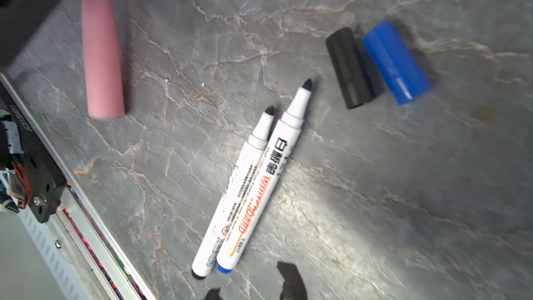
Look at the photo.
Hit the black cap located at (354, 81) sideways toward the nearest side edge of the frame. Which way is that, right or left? right
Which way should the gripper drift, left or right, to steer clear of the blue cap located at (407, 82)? left
